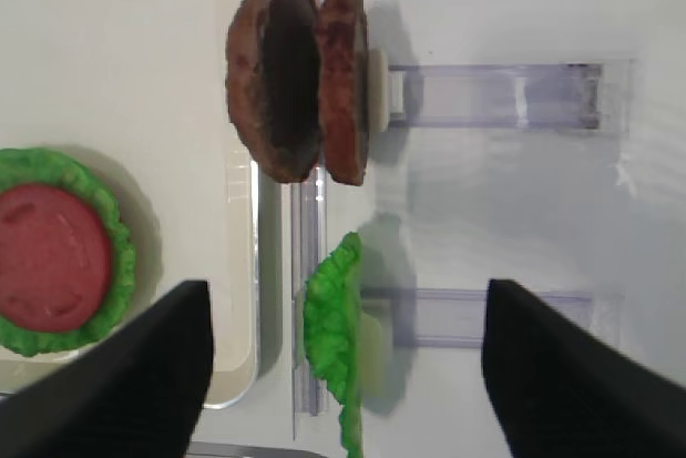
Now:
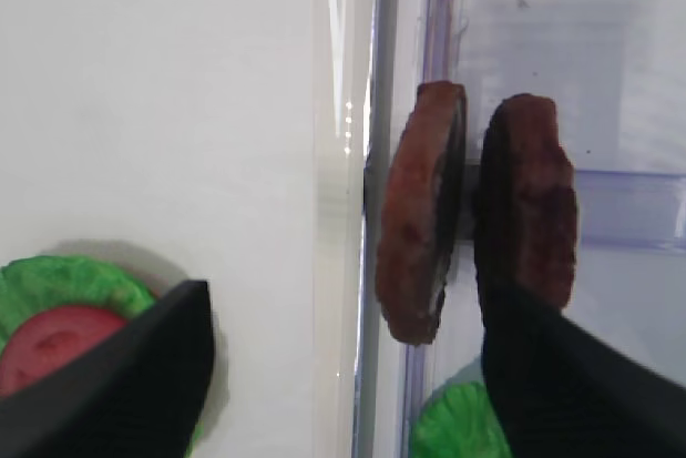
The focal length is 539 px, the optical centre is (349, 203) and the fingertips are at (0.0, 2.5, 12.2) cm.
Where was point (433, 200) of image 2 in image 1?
[259, 39]
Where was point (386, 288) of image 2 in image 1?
[233, 107]
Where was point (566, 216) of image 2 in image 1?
[344, 40]
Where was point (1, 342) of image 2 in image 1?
out of view
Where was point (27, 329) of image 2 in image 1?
out of view
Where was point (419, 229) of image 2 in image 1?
[248, 57]
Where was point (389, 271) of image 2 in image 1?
[232, 92]
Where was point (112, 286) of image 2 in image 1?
[62, 169]
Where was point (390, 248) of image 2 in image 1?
[231, 76]
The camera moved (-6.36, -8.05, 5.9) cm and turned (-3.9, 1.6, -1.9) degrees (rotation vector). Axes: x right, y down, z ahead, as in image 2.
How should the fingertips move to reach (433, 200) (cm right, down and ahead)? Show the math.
Match in image 1: (259, 39)
Lens distortion: small
Without the rotation = (259, 39) rotated by (3.9, -1.6, 1.9) degrees = (247, -6)
Disparity in y = -6 - 200 = -206 px
Pixels from centre = -6 - 203 = -209 px
Depth = (focal length × move down - pixels from centre × move ahead) / disparity = (539 × (-8.05) - (-209) × 5.9) / (-206) = (-4338.95 - (-1233.1)) / (-206) = -3105.85 / (-206) = 15.1 cm
Right of the camera = (x - centre x) × depth / focal length = (433 - 349) × 15.1 / 539 = 2.4 cm
Down from the camera = (y - centre y) × depth / focal length = (200 - 203) × 15.1 / 539 = -0.1 cm
Offset = (right, down, depth) - fingertips = (2.4, -0.1, 15.1) - (0.0, 2.5, 12.2) = (2.4, -2.6, 2.9) cm
Between the fingers? no
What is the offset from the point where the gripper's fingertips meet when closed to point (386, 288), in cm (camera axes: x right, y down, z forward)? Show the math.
Match in image 1: (233, 107)
Lens distortion: small
Without the rotation = (233, 107) rotated by (3.9, -1.6, 1.9) degrees = (219, 64)
Disparity in y = 64 - 288 = -224 px
Pixels from centre = 64 - 203 = -139 px
Depth = (focal length × move down - pixels from centre × move ahead) / disparity = (539 × (-8.05) - (-139) × 5.9) / (-224) = (-4338.95 - (-820.1)) / (-224) = -3518.85 / (-224) = 15.7 cm
Right of the camera = (x - centre x) × depth / focal length = (386 - 349) × 15.7 / 539 = 1.1 cm
Down from the camera = (y - centre y) × depth / focal length = (288 - 203) × 15.7 / 539 = 2.5 cm
Offset = (right, down, depth) - fingertips = (1.1, 2.5, 15.7) - (0.0, 2.5, 12.2) = (1.1, 0.0, 3.5) cm
Between the fingers? no
